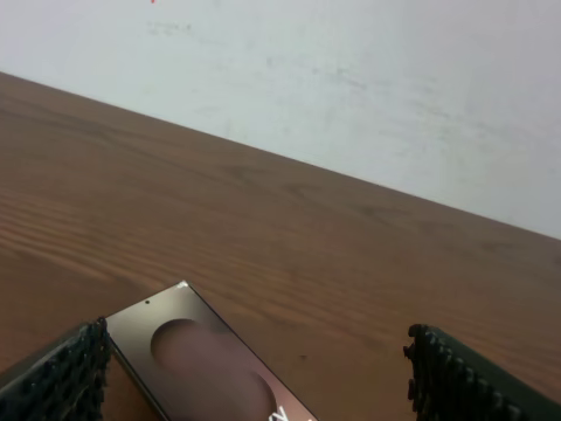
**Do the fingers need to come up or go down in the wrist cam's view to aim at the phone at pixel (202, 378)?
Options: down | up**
down

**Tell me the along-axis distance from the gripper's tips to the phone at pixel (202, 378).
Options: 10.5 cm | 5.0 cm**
10.5 cm

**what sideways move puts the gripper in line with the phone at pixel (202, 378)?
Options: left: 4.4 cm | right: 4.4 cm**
left: 4.4 cm

